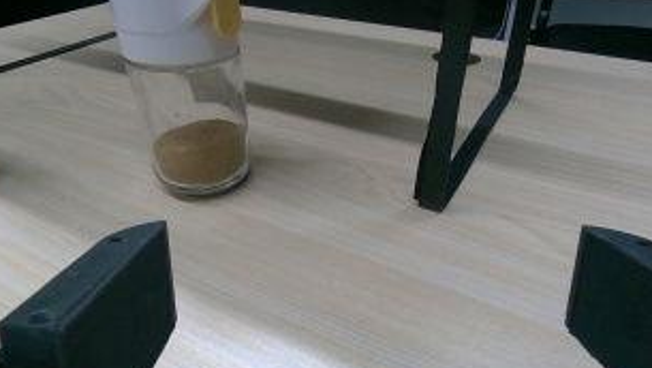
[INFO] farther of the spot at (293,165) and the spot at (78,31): the spot at (78,31)
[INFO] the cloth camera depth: no cloth in this image
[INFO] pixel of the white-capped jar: (191,84)
